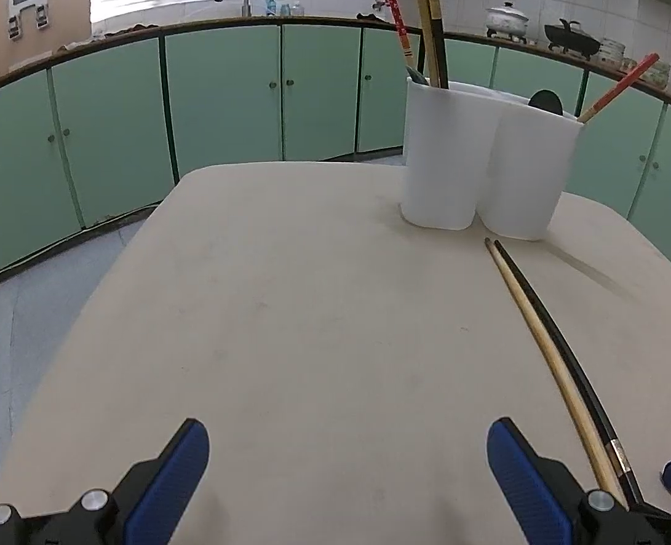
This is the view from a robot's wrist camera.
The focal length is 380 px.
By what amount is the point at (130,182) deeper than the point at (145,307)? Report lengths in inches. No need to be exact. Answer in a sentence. The difference in camera distance, the point at (130,182) minus the point at (145,307), is 43 inches.
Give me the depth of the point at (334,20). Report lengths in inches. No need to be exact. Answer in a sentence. Measured from the camera, the point at (334,20) is 58 inches away.
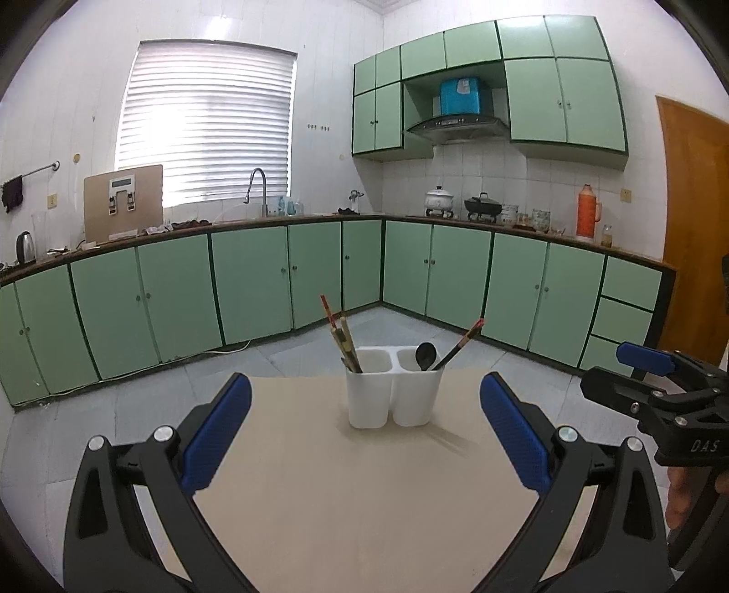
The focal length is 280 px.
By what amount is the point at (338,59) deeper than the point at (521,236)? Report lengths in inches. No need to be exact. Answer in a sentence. The difference in camera distance, the point at (338,59) minus the point at (521,236), is 23 inches.
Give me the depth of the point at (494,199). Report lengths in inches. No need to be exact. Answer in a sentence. Measured from the camera, the point at (494,199) is 80 inches away.
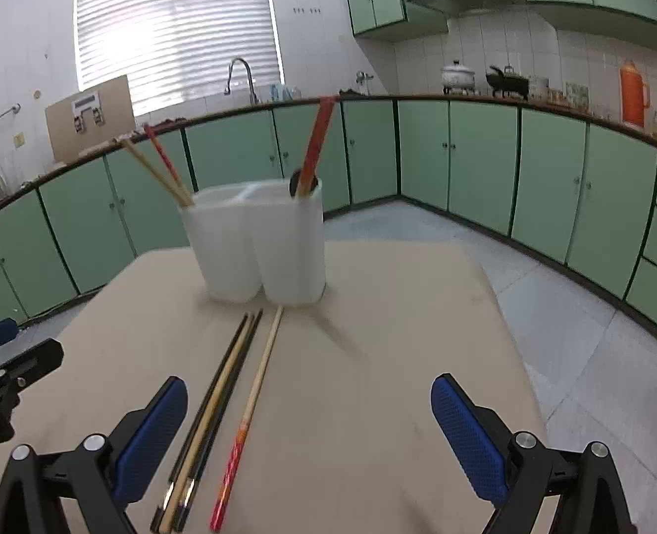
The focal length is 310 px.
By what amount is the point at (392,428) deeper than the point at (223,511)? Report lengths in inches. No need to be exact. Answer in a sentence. The difference in camera distance, the point at (392,428) minus the point at (223,511), is 2 inches.
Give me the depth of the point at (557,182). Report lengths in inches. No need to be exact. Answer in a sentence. Measured from the camera, the point at (557,182) is 42 inches away.
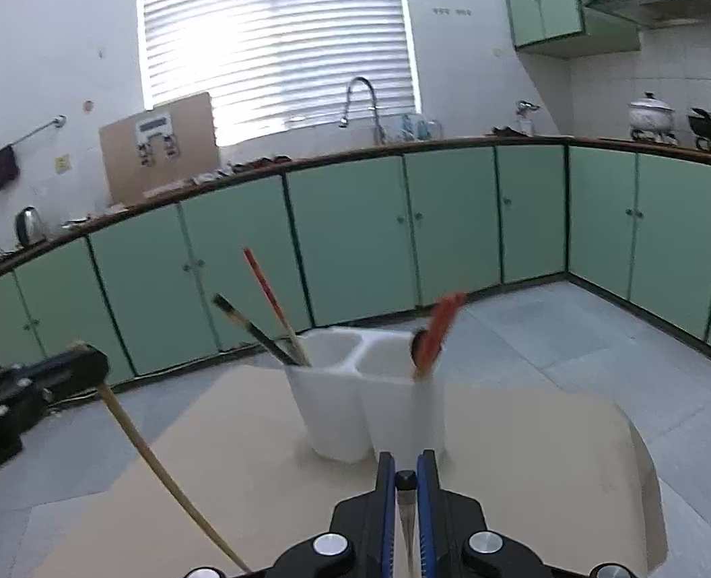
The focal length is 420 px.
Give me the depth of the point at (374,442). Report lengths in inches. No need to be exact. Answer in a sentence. Measured from the camera, the point at (374,442) is 15 inches away.
